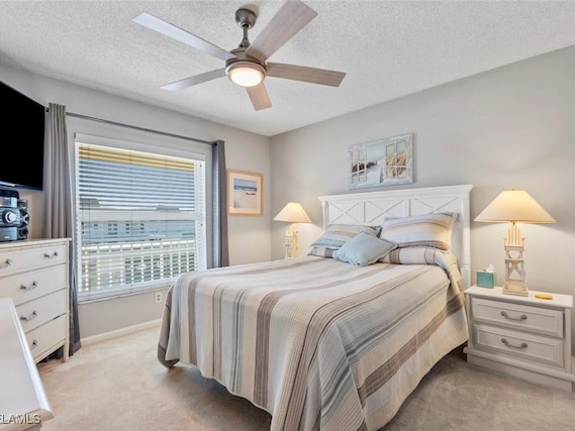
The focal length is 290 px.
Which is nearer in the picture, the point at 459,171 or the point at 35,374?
the point at 35,374

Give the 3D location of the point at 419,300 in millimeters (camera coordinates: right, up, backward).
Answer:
(857, -548, -1861)

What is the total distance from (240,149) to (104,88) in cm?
180

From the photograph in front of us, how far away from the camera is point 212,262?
3.93 meters

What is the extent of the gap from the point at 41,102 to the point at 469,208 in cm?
410

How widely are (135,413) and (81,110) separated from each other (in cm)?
275

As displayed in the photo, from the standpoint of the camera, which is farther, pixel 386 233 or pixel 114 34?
pixel 386 233

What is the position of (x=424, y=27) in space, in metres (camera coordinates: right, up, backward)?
(0.98, 1.34, -2.05)

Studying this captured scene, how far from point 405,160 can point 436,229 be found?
0.97 metres

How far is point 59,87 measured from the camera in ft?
9.21

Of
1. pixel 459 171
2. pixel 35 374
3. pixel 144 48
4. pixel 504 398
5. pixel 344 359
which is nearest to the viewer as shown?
pixel 35 374

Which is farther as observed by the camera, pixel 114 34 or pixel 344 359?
pixel 114 34

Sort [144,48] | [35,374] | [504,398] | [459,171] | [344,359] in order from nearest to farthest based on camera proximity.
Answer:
[35,374] < [344,359] < [504,398] < [144,48] < [459,171]

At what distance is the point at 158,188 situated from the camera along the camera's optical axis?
3548mm

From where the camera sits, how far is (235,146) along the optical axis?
4288 mm

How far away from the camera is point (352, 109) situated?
3.61m

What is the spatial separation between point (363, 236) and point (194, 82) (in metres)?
1.98

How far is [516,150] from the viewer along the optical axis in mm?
2523

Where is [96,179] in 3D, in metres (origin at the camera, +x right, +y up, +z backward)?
(-2.00, 0.38, -3.10)

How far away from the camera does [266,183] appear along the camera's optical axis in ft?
15.4

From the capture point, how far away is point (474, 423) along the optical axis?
1.66 meters

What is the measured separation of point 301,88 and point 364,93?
69 cm

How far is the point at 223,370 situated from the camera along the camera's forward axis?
70.7 inches
